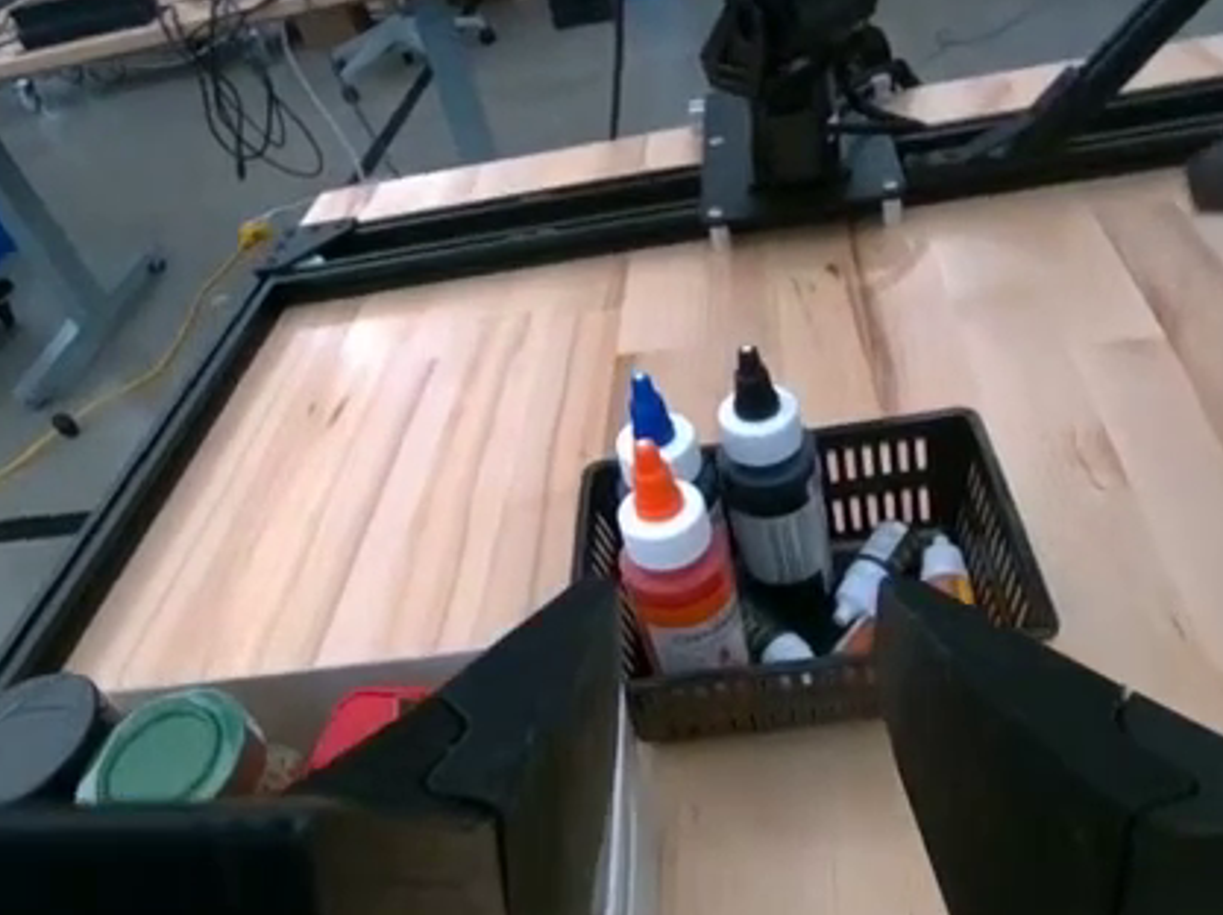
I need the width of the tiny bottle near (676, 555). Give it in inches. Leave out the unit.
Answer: 1.3
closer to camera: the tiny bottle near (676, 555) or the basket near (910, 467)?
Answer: tiny bottle
